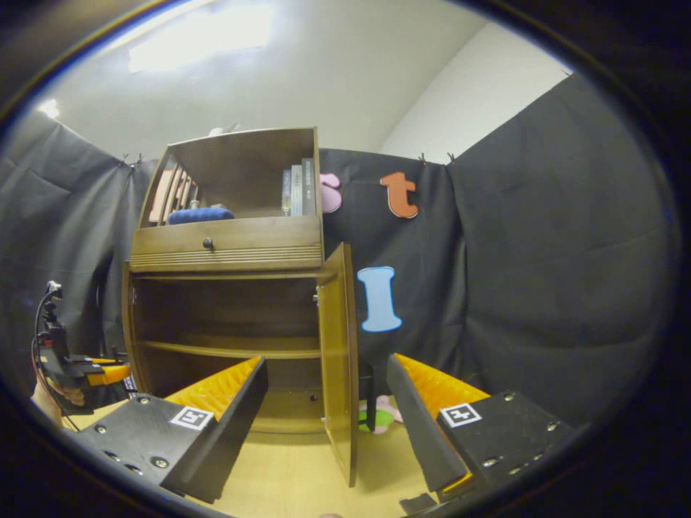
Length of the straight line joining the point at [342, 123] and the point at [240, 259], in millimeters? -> 2237 mm or so.
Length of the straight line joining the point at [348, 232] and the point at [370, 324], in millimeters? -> 461 mm or so.
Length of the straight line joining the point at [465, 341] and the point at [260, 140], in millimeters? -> 1355 mm or so.
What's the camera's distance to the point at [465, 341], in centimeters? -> Maybe 96.5 cm.
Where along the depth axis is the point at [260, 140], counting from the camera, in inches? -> Looks like 28.8 in.
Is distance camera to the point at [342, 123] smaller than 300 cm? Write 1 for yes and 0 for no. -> 1
